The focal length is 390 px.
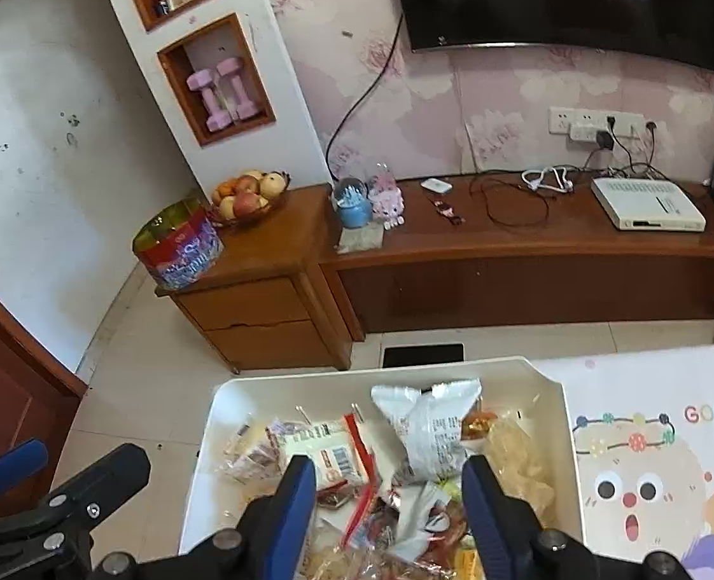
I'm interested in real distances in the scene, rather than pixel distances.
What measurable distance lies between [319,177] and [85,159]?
158.9 centimetres

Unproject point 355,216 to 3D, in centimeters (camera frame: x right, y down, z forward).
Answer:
(-0.7, -22.1, 115.1)

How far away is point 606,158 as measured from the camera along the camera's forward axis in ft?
3.557

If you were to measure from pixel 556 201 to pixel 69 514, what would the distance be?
48.63 inches

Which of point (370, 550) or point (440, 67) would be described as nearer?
point (370, 550)

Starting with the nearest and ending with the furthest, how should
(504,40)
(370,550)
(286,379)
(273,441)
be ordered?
(370,550)
(273,441)
(286,379)
(504,40)

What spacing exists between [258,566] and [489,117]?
1.280 m

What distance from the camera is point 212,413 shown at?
1.104ft

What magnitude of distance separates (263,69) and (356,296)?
767mm

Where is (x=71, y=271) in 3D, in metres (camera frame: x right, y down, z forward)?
(-1.529, -0.179, 1.683)

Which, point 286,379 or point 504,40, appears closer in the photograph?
point 286,379

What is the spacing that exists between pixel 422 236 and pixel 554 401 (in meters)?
0.829

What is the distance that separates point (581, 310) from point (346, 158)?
3.025 feet

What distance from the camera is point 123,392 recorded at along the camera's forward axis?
1.526m

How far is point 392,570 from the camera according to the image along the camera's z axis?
0.793 feet

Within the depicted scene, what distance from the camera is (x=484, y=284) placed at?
3.551ft

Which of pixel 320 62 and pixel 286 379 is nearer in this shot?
pixel 286 379

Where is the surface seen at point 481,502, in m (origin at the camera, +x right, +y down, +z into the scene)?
(0.033, 0.055, 0.087)

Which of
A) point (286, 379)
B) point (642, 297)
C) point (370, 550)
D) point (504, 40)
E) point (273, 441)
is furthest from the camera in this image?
point (642, 297)

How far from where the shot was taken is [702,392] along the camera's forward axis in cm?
28.5

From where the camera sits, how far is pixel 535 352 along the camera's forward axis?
3.684ft

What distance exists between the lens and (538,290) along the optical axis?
3.488 ft

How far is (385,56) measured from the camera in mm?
1015
